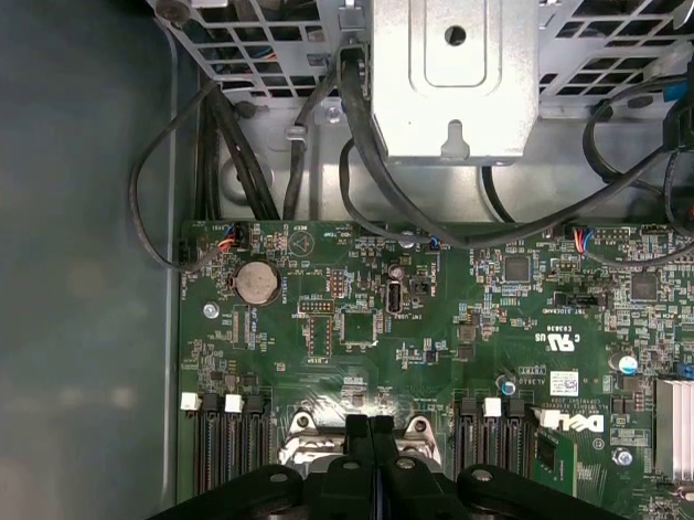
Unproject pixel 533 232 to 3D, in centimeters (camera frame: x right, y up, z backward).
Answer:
(8.4, 1.2, -19.6)

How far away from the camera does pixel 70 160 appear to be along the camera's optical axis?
141mm

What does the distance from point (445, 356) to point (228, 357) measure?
10.4 centimetres

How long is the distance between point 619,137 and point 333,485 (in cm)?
21.5

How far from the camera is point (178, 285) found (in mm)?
214

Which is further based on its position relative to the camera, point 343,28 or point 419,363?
point 419,363

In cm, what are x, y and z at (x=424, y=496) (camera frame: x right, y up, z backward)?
(1.7, -5.1, -9.3)

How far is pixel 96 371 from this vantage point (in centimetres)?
15.5

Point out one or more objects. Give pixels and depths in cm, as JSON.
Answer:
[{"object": "metal drive cage", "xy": [452, 73], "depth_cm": 12.8}]

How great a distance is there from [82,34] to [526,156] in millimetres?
195

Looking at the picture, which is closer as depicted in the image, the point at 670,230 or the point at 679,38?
the point at 679,38

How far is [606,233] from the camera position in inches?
7.99

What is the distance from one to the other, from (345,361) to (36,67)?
0.160 meters

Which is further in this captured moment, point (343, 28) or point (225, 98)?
point (225, 98)

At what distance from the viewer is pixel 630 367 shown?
192 millimetres

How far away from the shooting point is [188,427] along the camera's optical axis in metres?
0.210

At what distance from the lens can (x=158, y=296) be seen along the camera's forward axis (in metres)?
0.200

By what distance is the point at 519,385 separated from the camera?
203 millimetres
